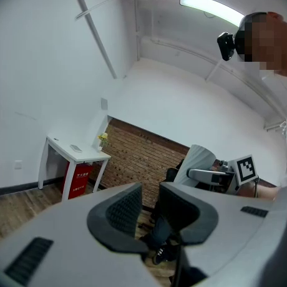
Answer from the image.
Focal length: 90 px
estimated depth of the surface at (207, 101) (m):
1.57
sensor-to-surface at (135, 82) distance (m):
1.73
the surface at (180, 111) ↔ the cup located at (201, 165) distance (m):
1.62
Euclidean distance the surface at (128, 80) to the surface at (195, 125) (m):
1.63
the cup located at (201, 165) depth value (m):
0.21
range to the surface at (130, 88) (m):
1.72
